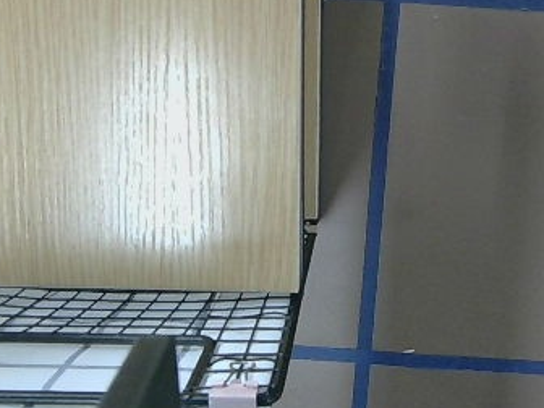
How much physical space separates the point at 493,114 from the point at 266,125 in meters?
0.15

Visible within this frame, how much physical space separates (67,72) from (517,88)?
0.27m

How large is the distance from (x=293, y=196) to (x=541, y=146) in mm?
165

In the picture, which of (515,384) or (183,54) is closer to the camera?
(183,54)

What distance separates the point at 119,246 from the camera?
0.42m

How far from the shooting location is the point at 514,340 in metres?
0.48

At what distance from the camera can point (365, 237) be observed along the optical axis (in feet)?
1.57

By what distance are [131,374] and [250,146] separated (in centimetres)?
29.3

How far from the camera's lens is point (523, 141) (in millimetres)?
462

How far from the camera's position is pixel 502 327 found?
1.584 feet

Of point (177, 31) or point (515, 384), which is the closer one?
point (177, 31)

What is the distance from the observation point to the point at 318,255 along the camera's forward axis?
0.48 meters

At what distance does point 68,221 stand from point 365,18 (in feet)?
0.69

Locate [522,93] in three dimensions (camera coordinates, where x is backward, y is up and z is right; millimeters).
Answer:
(-457, 70, 157)

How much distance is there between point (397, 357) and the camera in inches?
19.39

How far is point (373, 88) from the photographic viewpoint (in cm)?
46.3

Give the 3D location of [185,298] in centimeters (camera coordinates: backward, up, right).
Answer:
(-43.9, -5.4, -4.9)

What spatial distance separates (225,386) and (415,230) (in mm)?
194

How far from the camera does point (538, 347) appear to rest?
18.99 inches

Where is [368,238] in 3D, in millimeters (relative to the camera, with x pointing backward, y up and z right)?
(-480, -22, 62)

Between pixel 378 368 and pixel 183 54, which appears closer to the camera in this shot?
pixel 183 54
